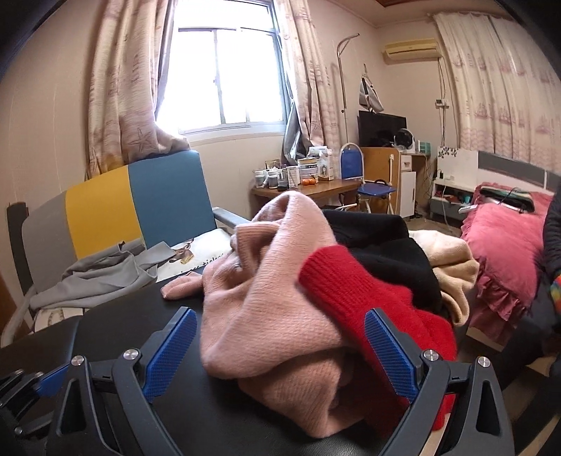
**Which sits further from the lens, the chair at (140, 203) or the red garment at (368, 291)? Tell me briefly.**
Looks like the chair.

**Tell me which of the spot at (163, 382) and the grey garment at (98, 277) is more distant from the lens. Tell me briefly.**
the grey garment at (98, 277)

**How far into the scene is the spot at (110, 167), counting from the camera? No need to be exact. Answer in a sentence.**
It's roughly 0.81 metres from the lens.

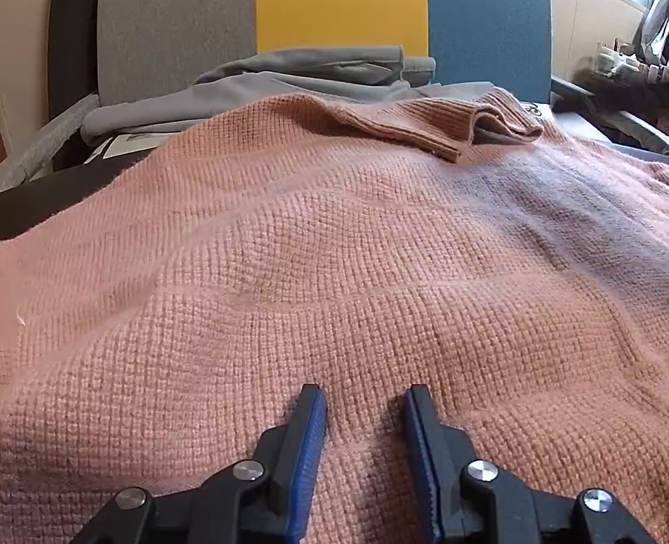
**Which sits further from the lens, the chair at (322, 2) or the pink knitted sweater at (372, 256)? Tell me briefly.**
Looks like the chair.

**Tell me which of the spot at (502, 359) and the spot at (463, 522) is more distant from the lens. Tell me briefly.**
the spot at (502, 359)

**How far into the scene is the spot at (337, 312), counting from the camera? No need to be exact. Answer in a sentence.**
It's roughly 0.14 metres from the lens.

